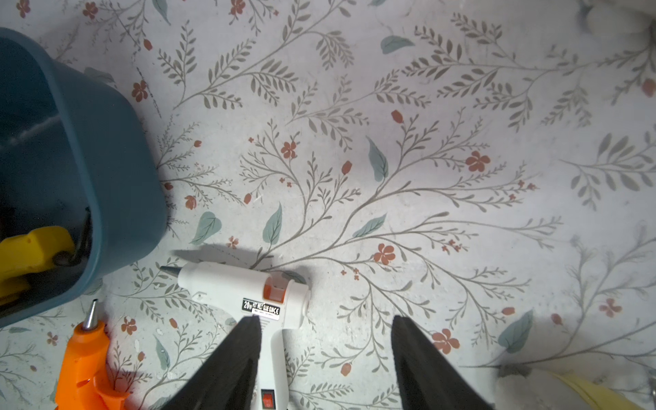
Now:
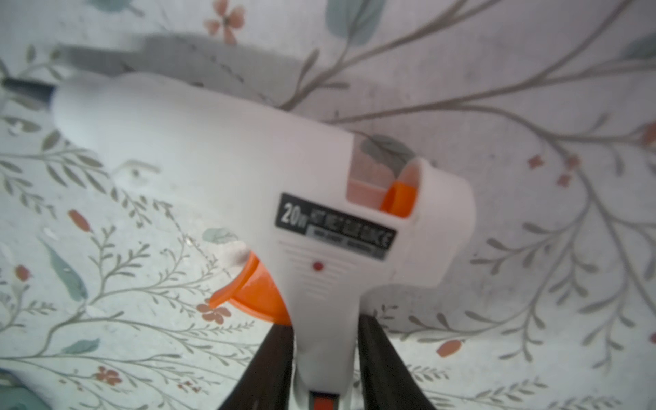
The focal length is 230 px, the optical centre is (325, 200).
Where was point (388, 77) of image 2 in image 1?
[285, 252]
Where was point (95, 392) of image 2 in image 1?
out of view
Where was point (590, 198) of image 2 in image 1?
[369, 283]
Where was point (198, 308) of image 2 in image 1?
hidden
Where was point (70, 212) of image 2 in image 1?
[170, 319]
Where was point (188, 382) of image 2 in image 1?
out of view
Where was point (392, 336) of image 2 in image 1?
[316, 365]
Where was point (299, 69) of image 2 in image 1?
[256, 253]
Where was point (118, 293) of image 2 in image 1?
[184, 361]
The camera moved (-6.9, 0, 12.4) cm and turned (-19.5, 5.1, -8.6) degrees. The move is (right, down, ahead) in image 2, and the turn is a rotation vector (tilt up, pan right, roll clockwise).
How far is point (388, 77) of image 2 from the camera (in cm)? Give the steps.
Match in image 1: (285, 252)
Lens distortion: small, but non-square pixels can throw off triangulation
Estimated depth ~ 6.4 cm
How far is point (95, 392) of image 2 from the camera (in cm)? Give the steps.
Match in image 1: out of view, so can't triangulate
Estimated depth ~ 13.7 cm
